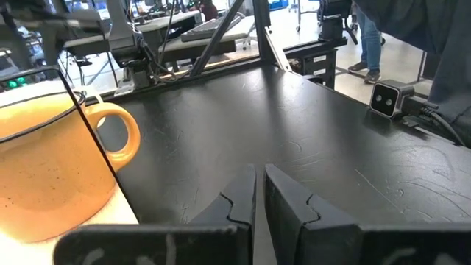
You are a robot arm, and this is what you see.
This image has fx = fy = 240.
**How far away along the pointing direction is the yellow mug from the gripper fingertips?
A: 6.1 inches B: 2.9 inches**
B

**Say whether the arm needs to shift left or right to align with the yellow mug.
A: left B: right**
A

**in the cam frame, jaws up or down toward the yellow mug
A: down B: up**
A

